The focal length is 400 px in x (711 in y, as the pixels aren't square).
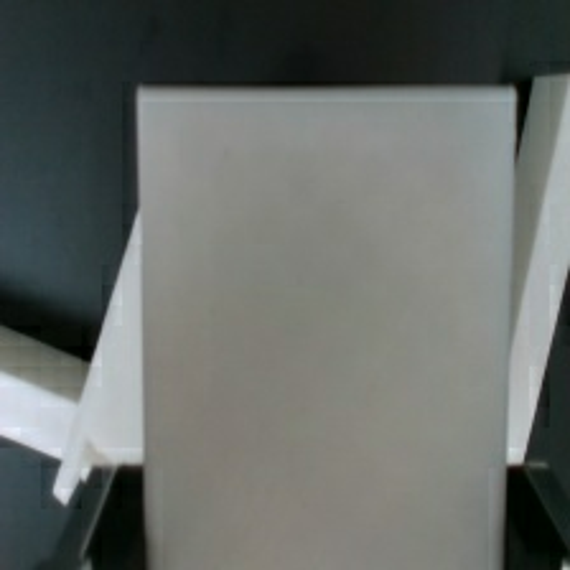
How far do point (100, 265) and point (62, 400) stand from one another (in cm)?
4.6

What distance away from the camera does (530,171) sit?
0.699 feet

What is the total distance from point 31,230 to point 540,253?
0.273 m

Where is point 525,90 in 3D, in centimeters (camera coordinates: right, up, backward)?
(12.9, 5.9, -22.1)

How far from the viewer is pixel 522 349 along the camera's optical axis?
209 millimetres

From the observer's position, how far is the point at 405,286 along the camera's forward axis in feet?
0.232

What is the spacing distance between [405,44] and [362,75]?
2.5cm

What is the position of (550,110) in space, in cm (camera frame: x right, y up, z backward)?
(13.3, 4.9, -20.4)

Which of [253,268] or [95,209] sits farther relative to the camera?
[95,209]

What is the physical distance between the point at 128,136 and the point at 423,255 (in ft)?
0.634

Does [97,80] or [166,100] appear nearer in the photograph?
[166,100]

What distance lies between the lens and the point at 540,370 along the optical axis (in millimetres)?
210

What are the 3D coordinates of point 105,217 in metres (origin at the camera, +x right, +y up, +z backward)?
(-0.103, 0.020, -0.228)

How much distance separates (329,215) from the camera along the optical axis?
0.229ft

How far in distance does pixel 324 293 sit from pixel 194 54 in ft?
0.563

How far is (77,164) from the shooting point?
0.733ft

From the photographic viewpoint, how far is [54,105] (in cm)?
21.9

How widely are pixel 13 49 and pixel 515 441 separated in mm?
293

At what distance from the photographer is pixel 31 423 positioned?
21.1cm

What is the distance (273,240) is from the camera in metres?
0.070

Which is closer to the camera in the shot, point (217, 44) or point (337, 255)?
point (337, 255)
